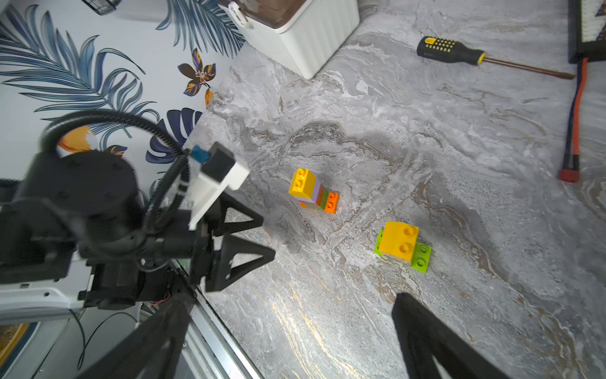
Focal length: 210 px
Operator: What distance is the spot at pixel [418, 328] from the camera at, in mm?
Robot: Its depth is about 79 millimetres.
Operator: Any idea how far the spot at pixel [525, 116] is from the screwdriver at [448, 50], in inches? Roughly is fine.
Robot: Somewhere around 6 inches.
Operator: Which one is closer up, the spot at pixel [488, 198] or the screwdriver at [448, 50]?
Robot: the spot at pixel [488, 198]
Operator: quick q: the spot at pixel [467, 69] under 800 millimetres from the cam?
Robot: yes
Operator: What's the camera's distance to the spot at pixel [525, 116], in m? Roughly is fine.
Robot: 0.28 metres, roughly.
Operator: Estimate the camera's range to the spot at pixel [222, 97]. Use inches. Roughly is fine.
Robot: The depth is 26 inches.
